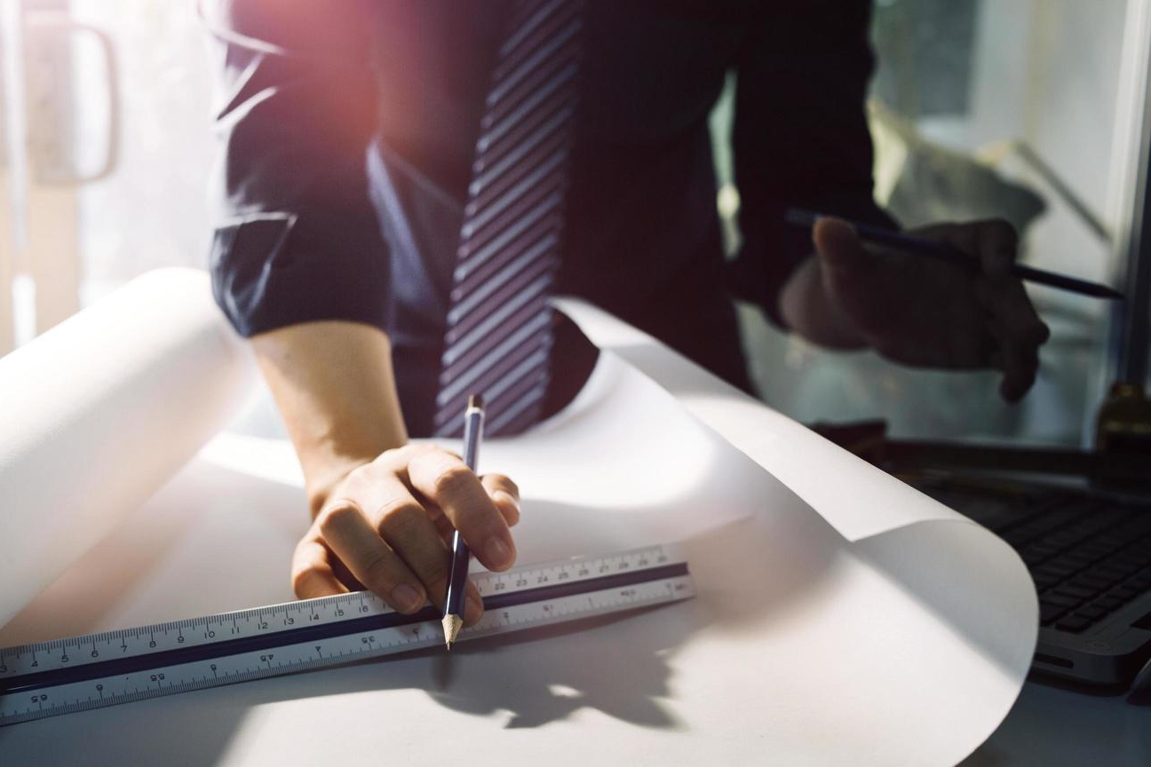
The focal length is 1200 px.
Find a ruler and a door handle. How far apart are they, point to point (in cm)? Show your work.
Ruler: at (273, 644), depth ≈ 42.1 cm
Door handle: at (53, 111), depth ≈ 112.8 cm
Gap across the image ≈ 50.6 cm
Depth gap = 112.8 − 42.1 = 70.7 cm
Straight-line distance = √(gap across the image² + depth gap²) = √(50.6² + 70.7²) = 86.9 cm
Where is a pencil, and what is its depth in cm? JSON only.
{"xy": [954, 256], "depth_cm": 56.3}
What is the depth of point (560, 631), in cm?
44.5
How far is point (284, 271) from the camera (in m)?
0.547
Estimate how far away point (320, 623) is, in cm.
42.8
